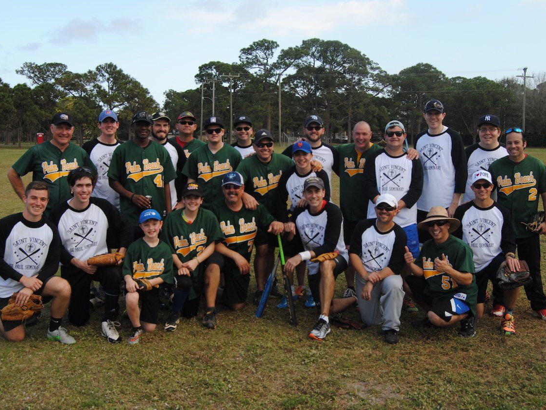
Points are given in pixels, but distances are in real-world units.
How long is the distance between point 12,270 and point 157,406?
223 cm

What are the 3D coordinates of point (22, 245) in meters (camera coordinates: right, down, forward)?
(-2.57, 0.41, 4.65)

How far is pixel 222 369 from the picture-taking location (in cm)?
409

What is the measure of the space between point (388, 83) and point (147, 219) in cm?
6547

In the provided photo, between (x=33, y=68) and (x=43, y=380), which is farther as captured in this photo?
(x=33, y=68)

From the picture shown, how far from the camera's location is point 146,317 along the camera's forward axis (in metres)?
4.91

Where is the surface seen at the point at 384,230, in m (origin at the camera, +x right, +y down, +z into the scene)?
(1.25, 0.28, 5.02)

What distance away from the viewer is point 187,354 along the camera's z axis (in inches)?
173

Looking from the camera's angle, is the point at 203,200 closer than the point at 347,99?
Yes

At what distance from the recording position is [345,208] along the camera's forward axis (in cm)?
613

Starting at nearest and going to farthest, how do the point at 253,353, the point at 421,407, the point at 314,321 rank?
the point at 421,407, the point at 253,353, the point at 314,321

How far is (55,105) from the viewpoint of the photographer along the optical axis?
57996mm

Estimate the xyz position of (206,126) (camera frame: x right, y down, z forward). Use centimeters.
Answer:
(-88, -104, 602)

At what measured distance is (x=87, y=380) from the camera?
3.89 meters

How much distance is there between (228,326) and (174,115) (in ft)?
230

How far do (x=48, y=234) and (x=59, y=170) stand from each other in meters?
1.16

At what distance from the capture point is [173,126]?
62.6 m

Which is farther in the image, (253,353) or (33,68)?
(33,68)

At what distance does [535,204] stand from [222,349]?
398 centimetres

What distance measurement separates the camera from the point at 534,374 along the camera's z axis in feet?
12.9

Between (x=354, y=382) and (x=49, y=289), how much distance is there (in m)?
3.20

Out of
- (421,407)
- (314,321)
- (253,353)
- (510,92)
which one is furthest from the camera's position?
(510,92)

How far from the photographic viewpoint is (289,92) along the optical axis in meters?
64.2
